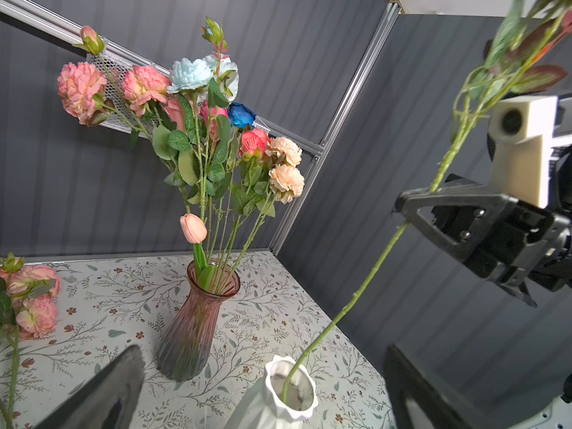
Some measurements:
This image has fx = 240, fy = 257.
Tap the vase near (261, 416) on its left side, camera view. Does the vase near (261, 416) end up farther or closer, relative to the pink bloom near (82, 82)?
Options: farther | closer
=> farther
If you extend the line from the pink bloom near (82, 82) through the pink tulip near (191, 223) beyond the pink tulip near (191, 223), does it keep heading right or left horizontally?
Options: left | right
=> right
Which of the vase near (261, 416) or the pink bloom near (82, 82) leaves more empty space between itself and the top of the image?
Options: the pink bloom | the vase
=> the vase
